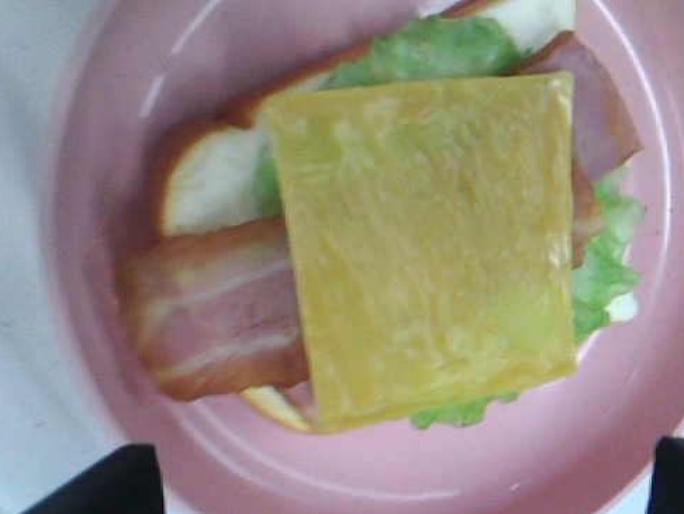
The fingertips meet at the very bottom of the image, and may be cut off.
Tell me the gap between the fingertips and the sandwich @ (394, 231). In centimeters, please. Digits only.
6.9
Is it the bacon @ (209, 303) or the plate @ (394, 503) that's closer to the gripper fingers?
bacon
